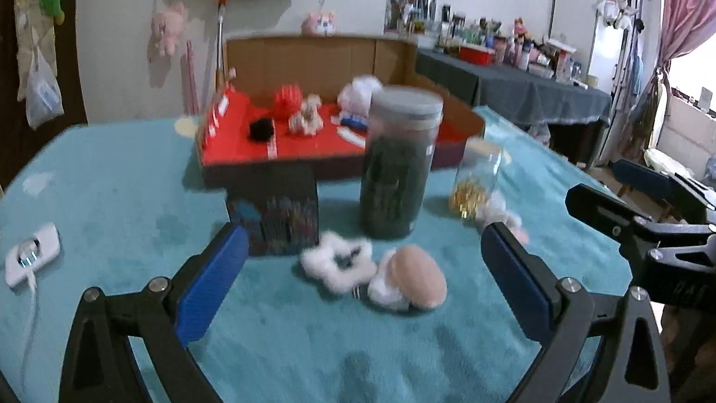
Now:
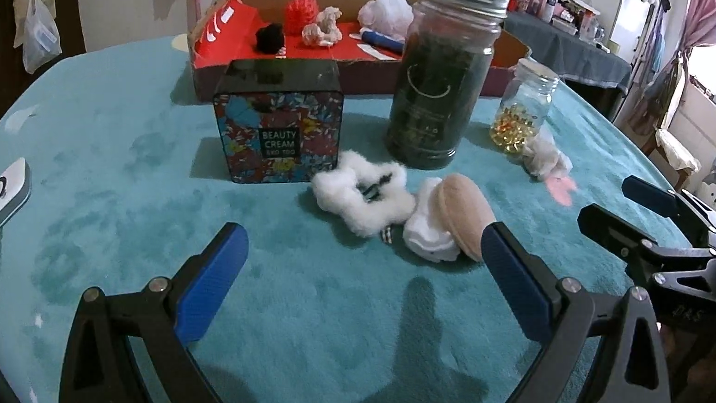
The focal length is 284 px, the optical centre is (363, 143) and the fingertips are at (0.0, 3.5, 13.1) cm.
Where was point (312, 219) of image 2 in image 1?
[302, 283]
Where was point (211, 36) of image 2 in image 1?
[212, 131]
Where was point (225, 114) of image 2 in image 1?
[235, 210]
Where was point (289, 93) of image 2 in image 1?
[280, 198]
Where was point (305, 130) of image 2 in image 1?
[293, 222]
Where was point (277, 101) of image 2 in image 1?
[271, 203]
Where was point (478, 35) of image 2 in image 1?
[421, 134]
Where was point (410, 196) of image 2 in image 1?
[374, 264]
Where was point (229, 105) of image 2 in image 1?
[237, 206]
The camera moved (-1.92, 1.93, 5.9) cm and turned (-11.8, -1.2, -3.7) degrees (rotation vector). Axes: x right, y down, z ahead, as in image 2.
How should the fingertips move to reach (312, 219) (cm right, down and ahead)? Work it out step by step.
Same point in image 1: (302, 283)
Lens distortion: too large to triangulate
Depth ~ 15.3 cm
Right of the camera ~ -2.9 cm
Down from the camera ~ 4.2 cm
Offset = (right, down, depth) - fingertips = (-2.9, 4.2, 15.3) - (0.0, 3.5, 13.1) = (-2.9, 0.7, 2.2) cm
Between the fingers? no
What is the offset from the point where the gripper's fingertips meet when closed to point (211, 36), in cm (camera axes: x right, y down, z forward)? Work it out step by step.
Same point in image 1: (212, 131)
Lens distortion: too large to triangulate
Depth ~ 26.2 cm
Right of the camera ~ -16.7 cm
Down from the camera ~ -11.7 cm
Offset = (right, down, depth) - fingertips = (-16.7, -11.7, 26.2) - (0.0, 3.5, 13.1) = (-16.7, -15.2, 13.1) cm
Between the fingers? no
